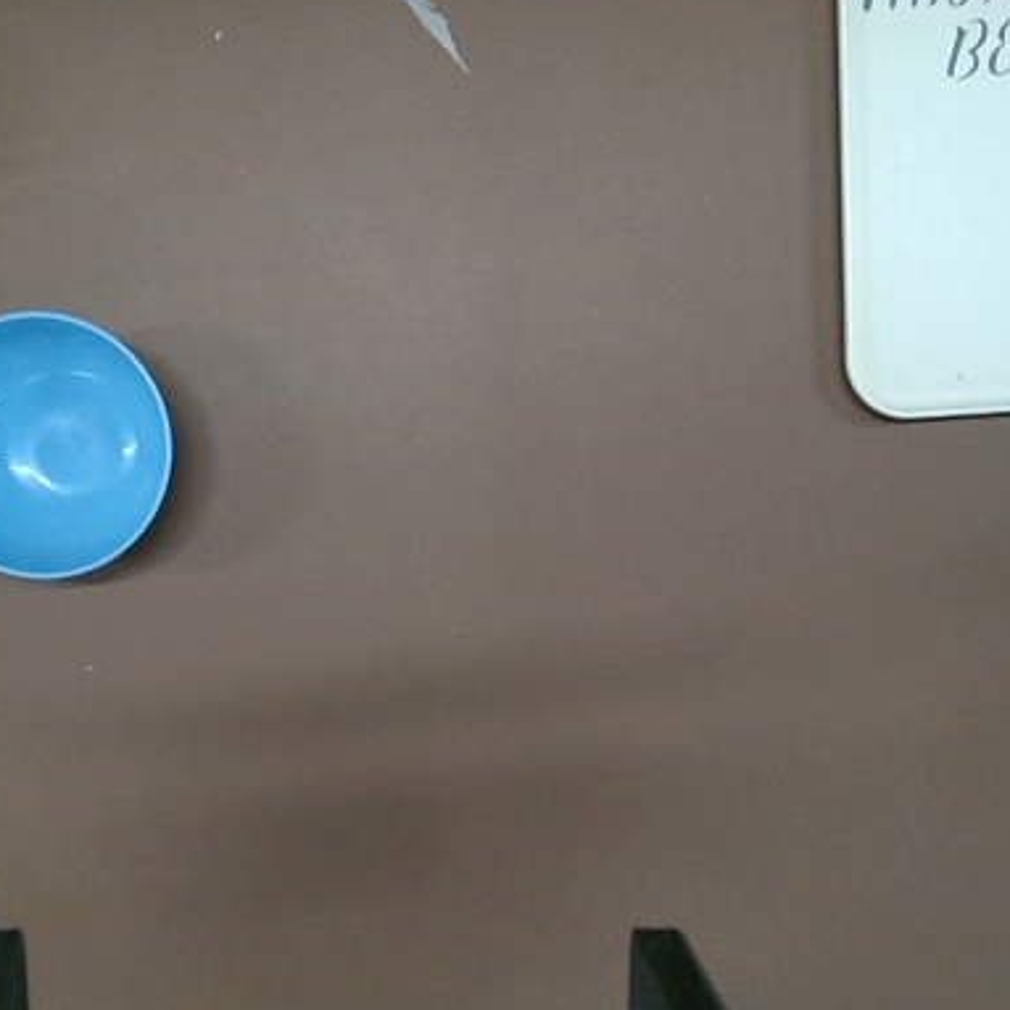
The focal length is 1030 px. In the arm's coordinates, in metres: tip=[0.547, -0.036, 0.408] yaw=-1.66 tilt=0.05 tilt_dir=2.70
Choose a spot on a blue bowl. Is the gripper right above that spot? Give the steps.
Blue bowl: pixel (38, 423)
Spot straight below the gripper: (391, 577)
Gap right in the image ≈ -0.187 m
Gap up in the image ≈ 0.089 m
Image right, in the arm's axes = (cos(yaw), sin(yaw)) = (cos(-1.66), sin(-1.66)) = (-0.089, -0.996)
Image up, in the arm's axes = (-sin(yaw), cos(yaw)) = (0.996, -0.089)
Move = gap right × image right + gap up × image up = -0.187 × (-0.089, -0.996) + 0.089 × (0.996, -0.089) = (0.105, 0.178) m
Target = tip + move = (0.547, -0.036) + (0.105, 0.178) = (0.652, 0.142) m
Length of the move = √(0.105² + 0.178²) = 0.207 m
Lined up (within 0.02 m)? 0.207 ≥ 0.02, so no
